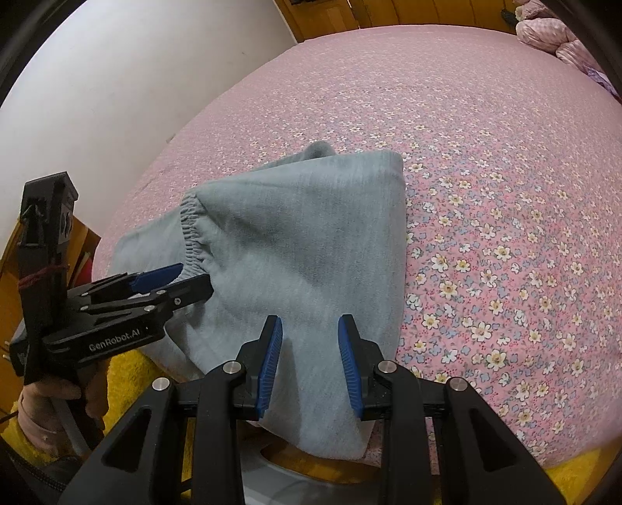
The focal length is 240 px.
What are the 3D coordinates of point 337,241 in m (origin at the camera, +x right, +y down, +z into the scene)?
(0.017, -0.013, 0.141)

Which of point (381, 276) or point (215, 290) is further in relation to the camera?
point (215, 290)

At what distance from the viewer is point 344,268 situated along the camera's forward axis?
0.442 ft

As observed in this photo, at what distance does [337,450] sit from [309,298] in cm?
8.9

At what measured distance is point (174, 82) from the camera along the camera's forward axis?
1.077 m

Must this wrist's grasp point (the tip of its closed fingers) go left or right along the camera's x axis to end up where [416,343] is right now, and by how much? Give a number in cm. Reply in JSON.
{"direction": "right", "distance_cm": 5.3}

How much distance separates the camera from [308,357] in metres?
0.123

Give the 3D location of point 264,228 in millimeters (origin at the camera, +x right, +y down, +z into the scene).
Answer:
(-32, -25, 166)

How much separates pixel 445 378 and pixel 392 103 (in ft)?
0.886

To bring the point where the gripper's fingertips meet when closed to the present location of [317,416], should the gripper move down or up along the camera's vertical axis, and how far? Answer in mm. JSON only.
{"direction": "down", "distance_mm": 44}

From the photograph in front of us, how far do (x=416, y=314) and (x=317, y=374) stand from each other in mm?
61

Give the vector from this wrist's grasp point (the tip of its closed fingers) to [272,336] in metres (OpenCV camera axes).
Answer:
(-0.017, -0.005, -0.030)

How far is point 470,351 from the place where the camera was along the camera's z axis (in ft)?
0.297

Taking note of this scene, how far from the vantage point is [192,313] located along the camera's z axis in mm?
168

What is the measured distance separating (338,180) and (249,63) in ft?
8.002

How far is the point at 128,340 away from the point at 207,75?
80.50 inches

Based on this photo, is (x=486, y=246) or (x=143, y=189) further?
(x=143, y=189)

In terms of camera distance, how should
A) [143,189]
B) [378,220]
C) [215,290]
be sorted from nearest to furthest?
1. [378,220]
2. [215,290]
3. [143,189]

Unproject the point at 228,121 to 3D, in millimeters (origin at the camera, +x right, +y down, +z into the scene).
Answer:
(-138, -246, 341)

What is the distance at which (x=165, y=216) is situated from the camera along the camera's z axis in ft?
0.824

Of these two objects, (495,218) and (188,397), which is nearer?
(188,397)

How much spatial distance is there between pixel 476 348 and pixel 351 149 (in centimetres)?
18.3

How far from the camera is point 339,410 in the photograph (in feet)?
0.336

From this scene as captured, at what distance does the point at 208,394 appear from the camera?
0.062 metres

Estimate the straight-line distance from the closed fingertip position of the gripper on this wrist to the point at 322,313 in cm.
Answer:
1.1

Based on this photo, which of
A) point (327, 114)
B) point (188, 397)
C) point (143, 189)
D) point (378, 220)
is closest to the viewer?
point (188, 397)

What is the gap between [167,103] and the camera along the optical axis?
3.598 feet
